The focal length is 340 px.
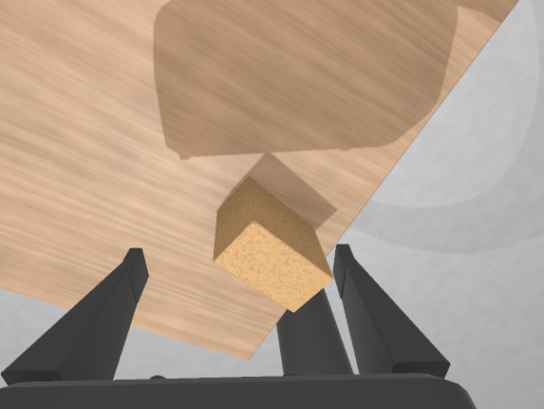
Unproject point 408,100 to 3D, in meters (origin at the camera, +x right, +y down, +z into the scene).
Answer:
(0.092, -0.070, 0.230)

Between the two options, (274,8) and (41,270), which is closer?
(274,8)

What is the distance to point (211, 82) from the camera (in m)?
0.212

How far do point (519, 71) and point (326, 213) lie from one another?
1127 millimetres

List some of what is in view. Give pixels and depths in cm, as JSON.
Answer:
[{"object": "box", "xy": [270, 246], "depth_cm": 19.5}]

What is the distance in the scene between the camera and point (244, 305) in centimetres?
30.1

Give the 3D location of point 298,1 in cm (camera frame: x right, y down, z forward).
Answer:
(1.5, -11.7, 19.7)

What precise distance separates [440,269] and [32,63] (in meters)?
1.491

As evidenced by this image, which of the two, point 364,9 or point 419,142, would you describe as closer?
point 364,9

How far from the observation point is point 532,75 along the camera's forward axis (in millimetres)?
1054

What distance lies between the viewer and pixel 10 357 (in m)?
1.376

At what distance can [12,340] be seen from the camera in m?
1.334

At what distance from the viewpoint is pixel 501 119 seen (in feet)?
3.642

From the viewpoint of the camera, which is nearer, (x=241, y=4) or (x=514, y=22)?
(x=241, y=4)

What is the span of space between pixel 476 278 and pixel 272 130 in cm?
151.8

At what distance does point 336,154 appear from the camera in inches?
9.56

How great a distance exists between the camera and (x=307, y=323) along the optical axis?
18.04 inches

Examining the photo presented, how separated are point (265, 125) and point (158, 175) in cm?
8.3
